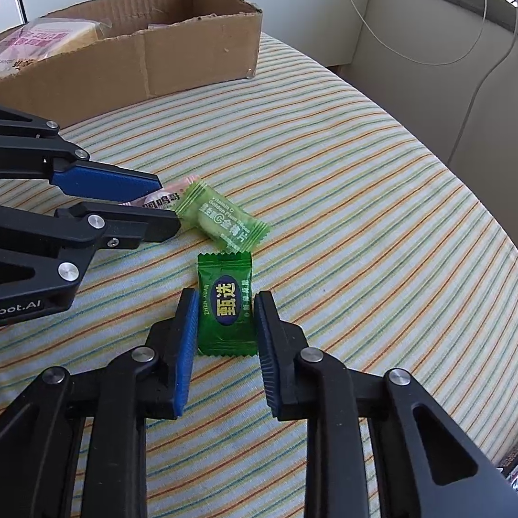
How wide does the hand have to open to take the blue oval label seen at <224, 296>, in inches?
Maybe 0.5 in.

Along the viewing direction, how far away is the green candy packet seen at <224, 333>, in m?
Somewhere near 0.112 m.

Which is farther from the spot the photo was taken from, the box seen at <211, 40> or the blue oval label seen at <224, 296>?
It would be the box.

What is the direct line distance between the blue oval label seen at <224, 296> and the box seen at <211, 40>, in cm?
17.9 cm or so.

